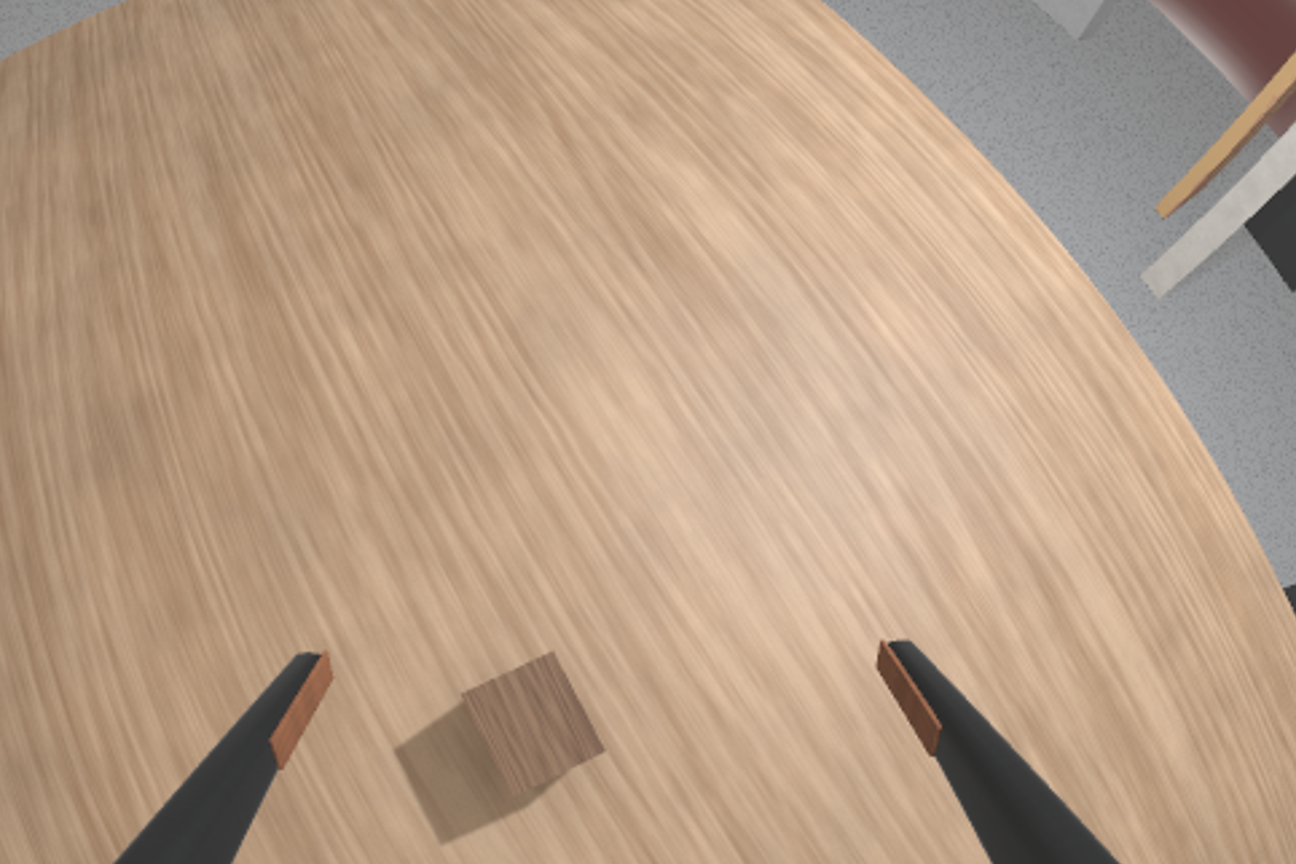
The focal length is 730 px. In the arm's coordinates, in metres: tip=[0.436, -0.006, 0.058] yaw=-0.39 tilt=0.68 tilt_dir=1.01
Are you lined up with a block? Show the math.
Block: pixel (532, 723)
Where the gripper would land if lowered straight down: (560, 698)
Error right in the image: about -0.009 m
Error up in the image: about -0.008 m
Image right, in the arm's axes = (cos(yaw), sin(yaw)) = (cos(-0.39), sin(-0.39)) = (0.925, -0.380)
Image up, in the arm's axes = (-sin(yaw), cos(yaw)) = (0.380, 0.925)
Move = error right * image right + error up * image up = -0.009 * (0.925, -0.380) + (-0.008) * (0.380, 0.925) = (-0.011, -0.004) m
Goal = tip + move = (0.436, -0.006) + (-0.011, -0.004) = (0.425, -0.010) m
Length of the move = sqrt((-0.011)^2 + (-0.004)^2) = 0.012 m
Lined up (within 0.02 m)? 0.012 < 0.02, so yes
